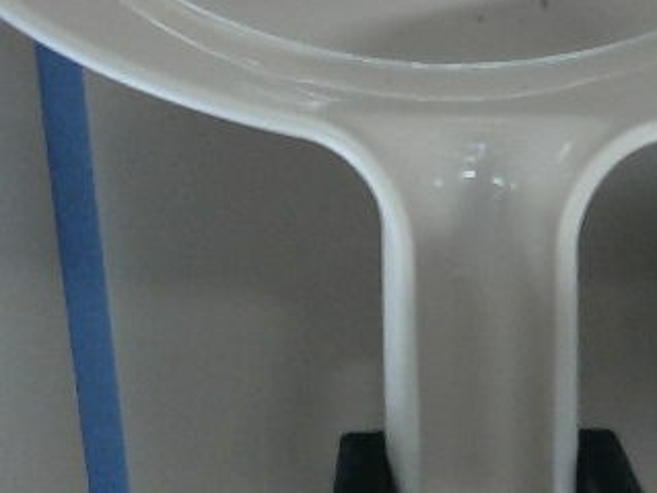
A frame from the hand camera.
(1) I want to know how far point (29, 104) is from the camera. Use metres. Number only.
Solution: 0.226
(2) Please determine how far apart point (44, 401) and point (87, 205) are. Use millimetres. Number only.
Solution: 51
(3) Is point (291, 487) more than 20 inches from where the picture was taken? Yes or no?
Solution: no
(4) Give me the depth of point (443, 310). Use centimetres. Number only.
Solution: 15.5
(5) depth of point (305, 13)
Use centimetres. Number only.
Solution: 21.4
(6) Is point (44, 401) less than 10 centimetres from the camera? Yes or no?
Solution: no
